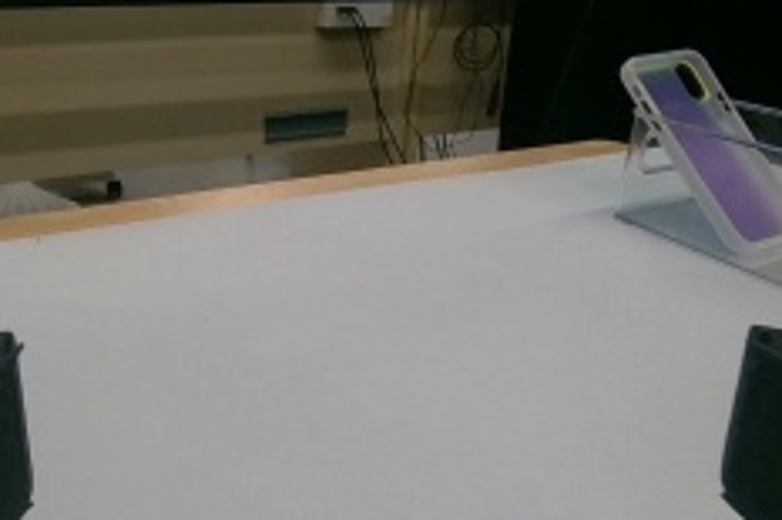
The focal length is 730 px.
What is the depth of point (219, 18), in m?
1.45
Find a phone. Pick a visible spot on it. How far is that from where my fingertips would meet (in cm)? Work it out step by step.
Where the fingertips would meet: at (361, 360), depth ≈ 11.4 cm
Phone: at (672, 85), depth ≈ 48.0 cm
Forward = object depth - fingertip depth = 48.0 - 11.4 = 36.6 cm
Right of the fingertips ≈ 23.8 cm
Down from the fingertips ≈ -15.8 cm
Total distance = √(forward² + right² + down²) = √(36.6² + 23.8² + (-15.8)²) = 46.4 cm
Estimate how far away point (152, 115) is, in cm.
149.3
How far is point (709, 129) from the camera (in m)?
0.47
